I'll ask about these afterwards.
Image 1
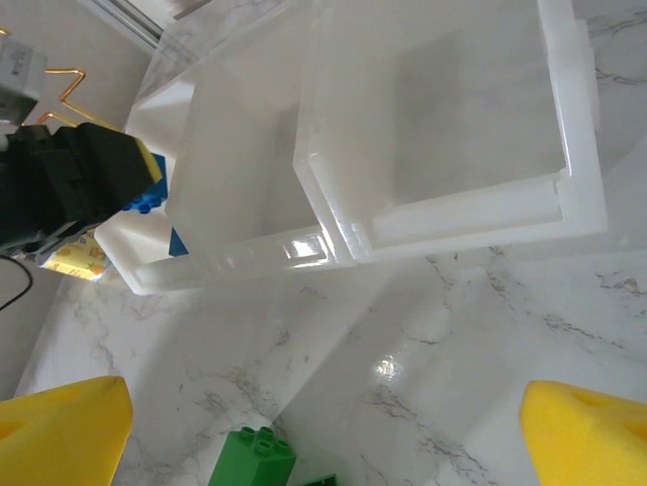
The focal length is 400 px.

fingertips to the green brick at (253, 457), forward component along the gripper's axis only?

Approx. 3.3 inches.

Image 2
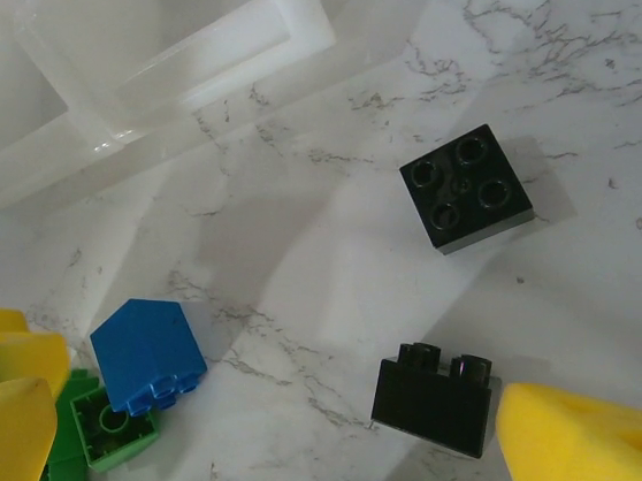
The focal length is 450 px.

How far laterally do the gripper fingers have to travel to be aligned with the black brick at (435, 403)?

1.8 inches to the right.

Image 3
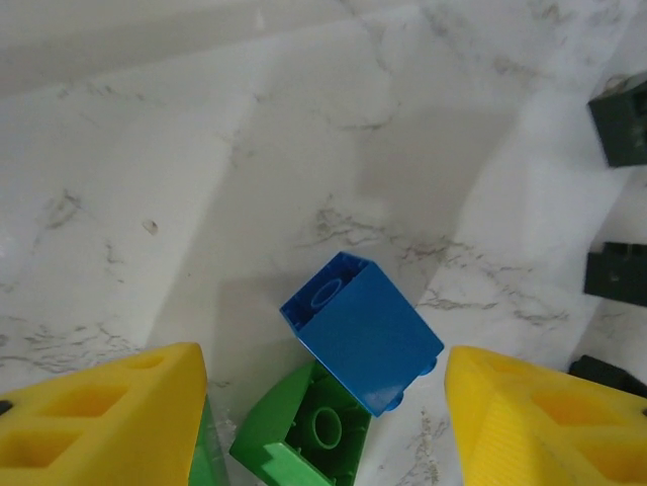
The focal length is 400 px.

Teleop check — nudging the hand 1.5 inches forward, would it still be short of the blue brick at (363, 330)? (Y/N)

N

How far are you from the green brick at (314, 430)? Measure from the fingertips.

1.7 inches in a straight line.

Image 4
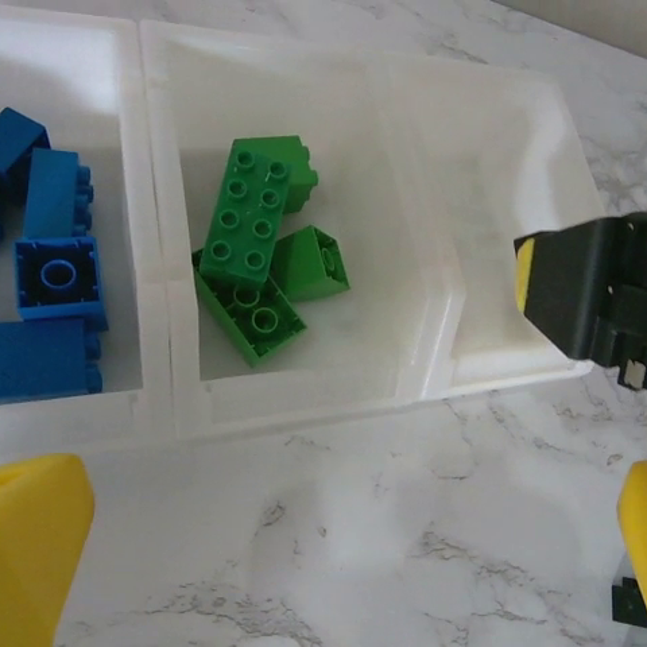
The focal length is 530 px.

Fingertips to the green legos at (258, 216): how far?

Around 7.2 inches to the green legos at (258, 216).

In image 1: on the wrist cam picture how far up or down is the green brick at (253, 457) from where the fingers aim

5.1 inches down.

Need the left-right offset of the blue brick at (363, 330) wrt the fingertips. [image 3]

My estimate is 0.4 inches to the right.

